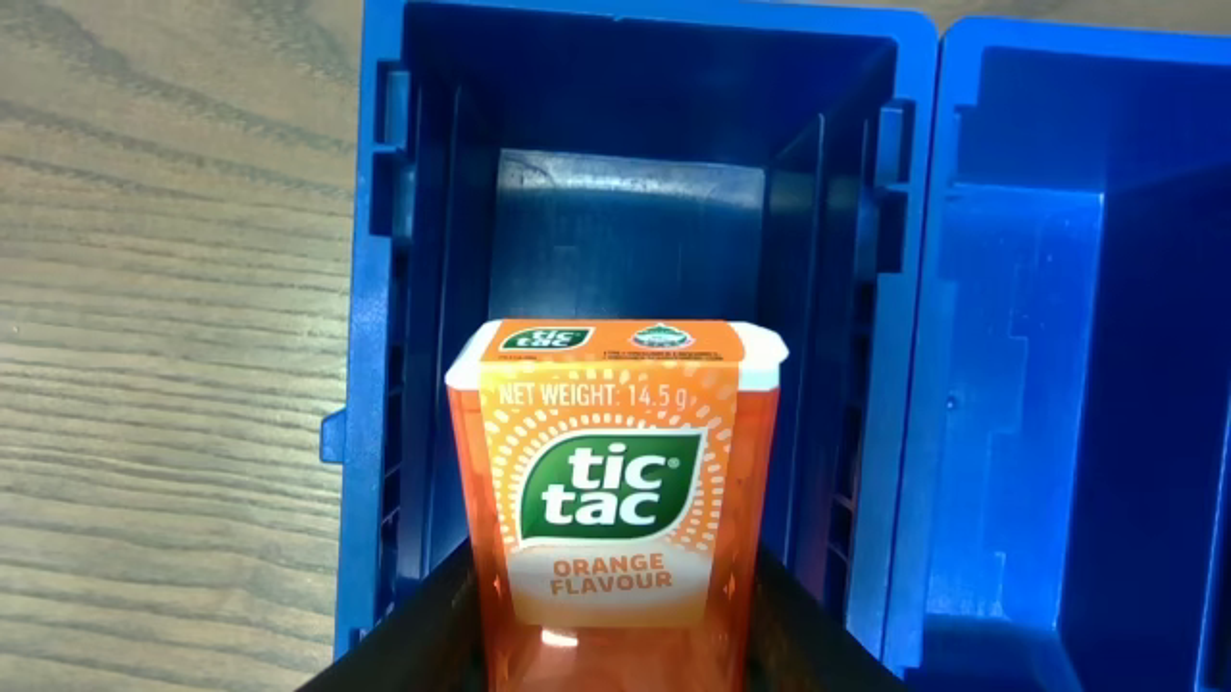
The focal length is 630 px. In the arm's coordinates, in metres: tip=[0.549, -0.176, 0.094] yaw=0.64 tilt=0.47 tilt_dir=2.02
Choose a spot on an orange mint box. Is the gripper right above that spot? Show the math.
Orange mint box: at (616, 491)
Where the gripper would land: (603, 578)
Error right in the image ≈ 0.000 m
Error up in the image ≈ 0.020 m
Image right, in the arm's axes = (cos(yaw), sin(yaw)) = (cos(0.64), sin(0.64)) = (0.802, 0.597)
Image up, in the arm's axes = (-sin(yaw), cos(yaw)) = (-0.597, 0.802)
Move = error right · image right + error up · image up = 0.000 · (0.802, 0.597) + 0.020 · (-0.597, 0.802) = (-0.012, 0.016) m
New position = tip + move = (0.549, -0.176) + (-0.012, 0.016) = (0.537, -0.160) m
Distance to move = √((-0.012)² + 0.016²) = 0.02000 m
Lined up (within 0.02 m)? 0.02000 ≥ 0.02, so no
